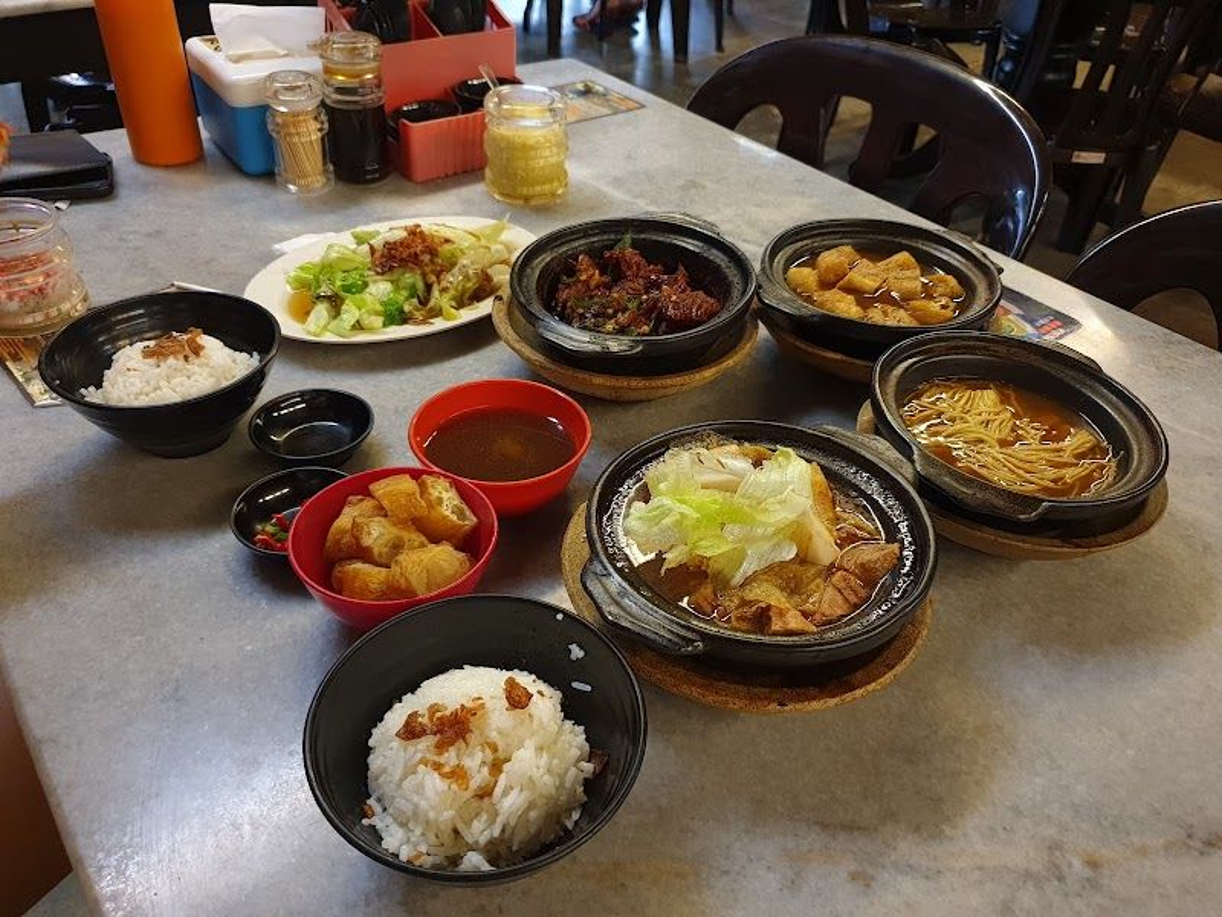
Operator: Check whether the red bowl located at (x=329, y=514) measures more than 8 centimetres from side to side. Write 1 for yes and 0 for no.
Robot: 1
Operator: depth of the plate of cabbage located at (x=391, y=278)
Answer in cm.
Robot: Looks like 101.3 centimetres.
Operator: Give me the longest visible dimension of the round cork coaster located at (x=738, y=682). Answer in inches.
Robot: around 6.7 inches
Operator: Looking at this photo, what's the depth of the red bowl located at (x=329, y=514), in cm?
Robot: It's about 75.5 centimetres away.
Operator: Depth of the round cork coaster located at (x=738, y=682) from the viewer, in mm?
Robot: I'd say 669 millimetres.
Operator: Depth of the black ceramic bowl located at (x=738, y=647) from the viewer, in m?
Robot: Its depth is about 0.659 metres.
